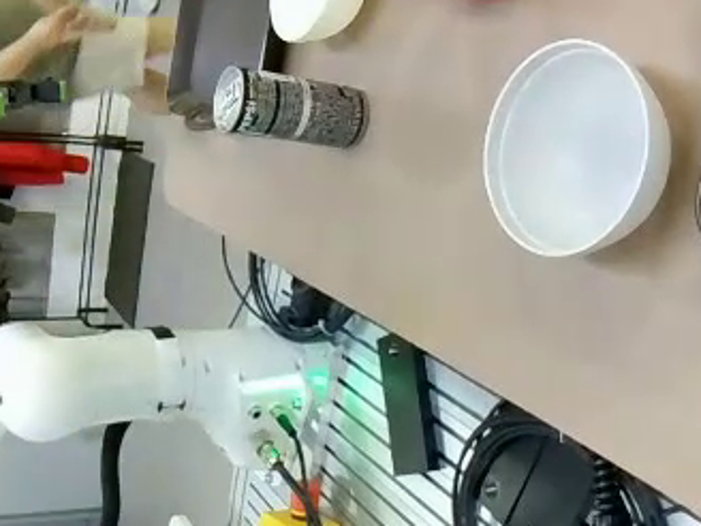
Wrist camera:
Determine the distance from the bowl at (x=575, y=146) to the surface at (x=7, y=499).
About 451.1 centimeters.

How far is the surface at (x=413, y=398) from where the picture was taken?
About 77.9 centimeters.

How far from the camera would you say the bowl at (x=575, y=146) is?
About 43.8 centimeters.

